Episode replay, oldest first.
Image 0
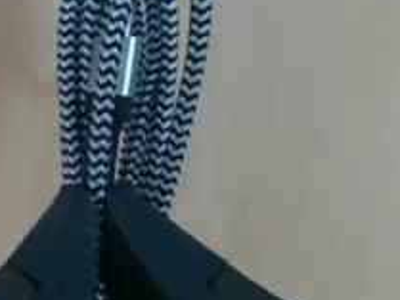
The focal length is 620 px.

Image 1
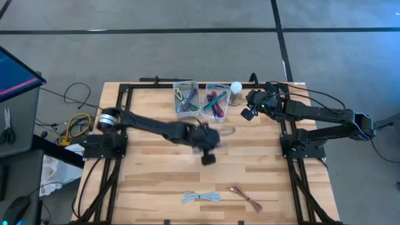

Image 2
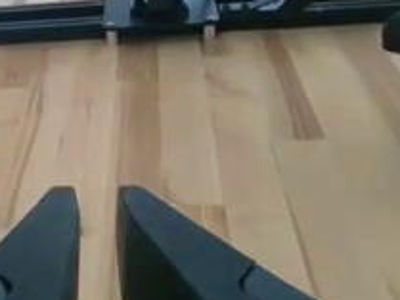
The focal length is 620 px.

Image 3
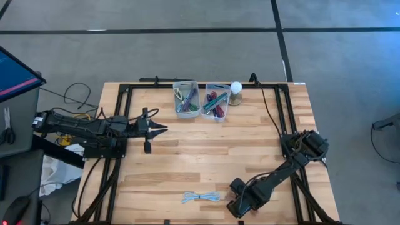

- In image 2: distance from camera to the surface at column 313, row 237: 44.8cm
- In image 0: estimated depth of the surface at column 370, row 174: 25.8cm
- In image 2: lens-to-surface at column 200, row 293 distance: 7.1cm
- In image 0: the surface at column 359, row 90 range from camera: 26.7cm
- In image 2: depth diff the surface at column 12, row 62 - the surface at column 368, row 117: 9.3cm
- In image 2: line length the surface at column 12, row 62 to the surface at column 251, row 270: 63.3cm
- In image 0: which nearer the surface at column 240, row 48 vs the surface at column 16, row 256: the surface at column 16, row 256
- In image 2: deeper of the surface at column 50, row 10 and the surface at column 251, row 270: the surface at column 50, row 10
